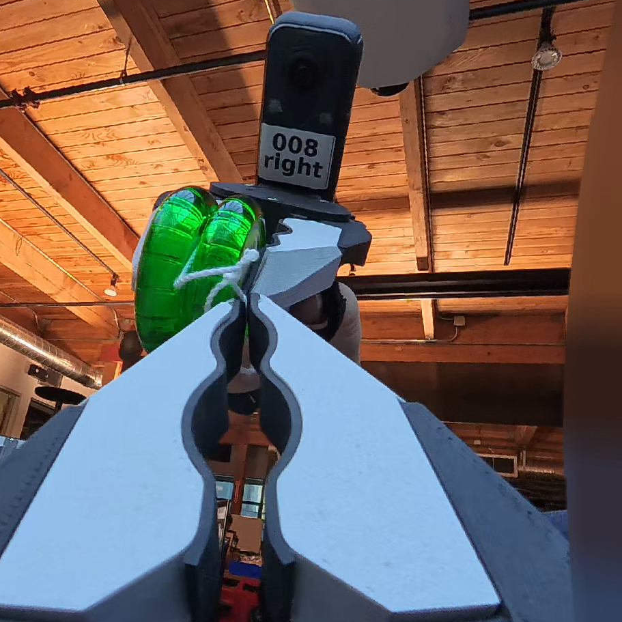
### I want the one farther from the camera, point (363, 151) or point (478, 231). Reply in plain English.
It's point (478, 231).

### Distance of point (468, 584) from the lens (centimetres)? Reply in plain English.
About 7 cm from the camera.

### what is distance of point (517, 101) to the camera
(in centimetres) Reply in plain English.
Estimated at 325 cm.

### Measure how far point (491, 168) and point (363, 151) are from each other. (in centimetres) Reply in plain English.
About 83 cm.

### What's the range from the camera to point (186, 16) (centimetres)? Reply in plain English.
That's 288 cm.

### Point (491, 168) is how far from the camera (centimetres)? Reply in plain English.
Maybe 376 cm.

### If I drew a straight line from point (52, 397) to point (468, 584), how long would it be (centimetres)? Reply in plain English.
~450 cm

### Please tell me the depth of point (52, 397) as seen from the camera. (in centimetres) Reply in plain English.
About 403 cm from the camera.

